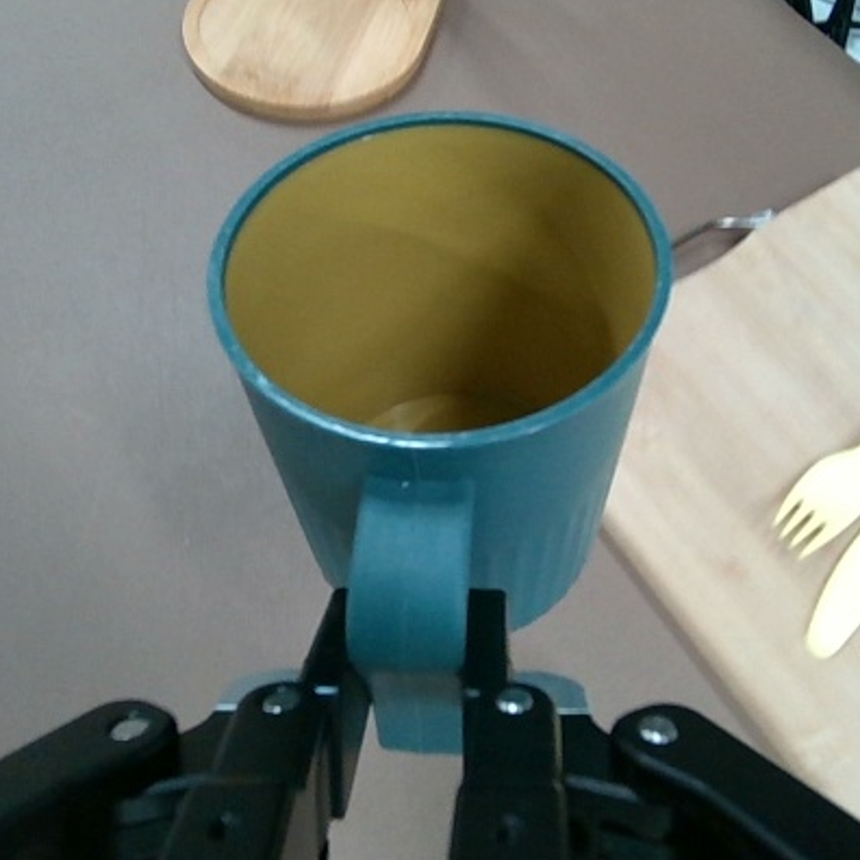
**How big is the teal cup along its longest side? In centimetres, please. Number only.**
11.0

